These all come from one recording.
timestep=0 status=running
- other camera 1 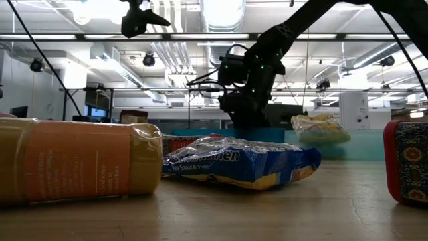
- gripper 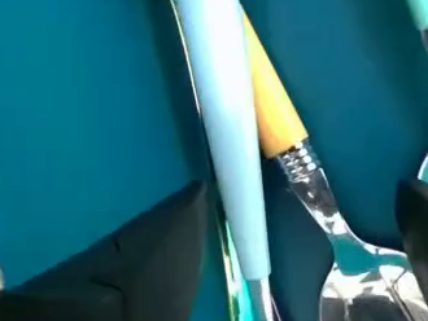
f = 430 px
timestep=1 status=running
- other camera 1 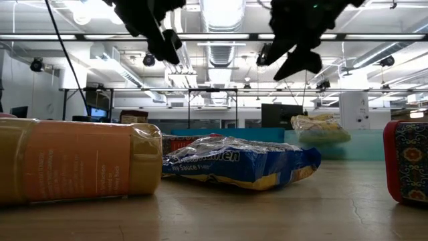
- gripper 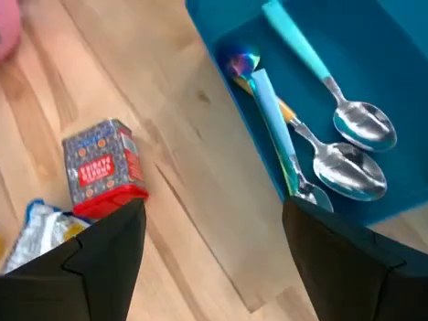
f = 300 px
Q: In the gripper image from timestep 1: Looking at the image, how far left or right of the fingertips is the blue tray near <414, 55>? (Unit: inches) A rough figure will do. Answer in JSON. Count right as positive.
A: {"right_in": 7}
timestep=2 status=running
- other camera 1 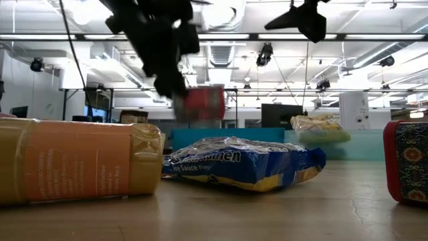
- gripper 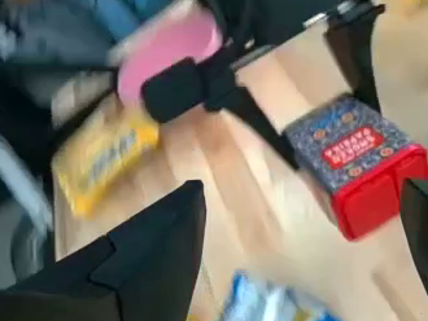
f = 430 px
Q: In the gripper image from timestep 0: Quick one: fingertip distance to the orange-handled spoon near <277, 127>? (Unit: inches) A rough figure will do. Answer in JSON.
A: {"result_in": 1}
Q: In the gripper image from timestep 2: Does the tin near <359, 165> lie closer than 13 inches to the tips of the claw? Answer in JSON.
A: {"result": true}
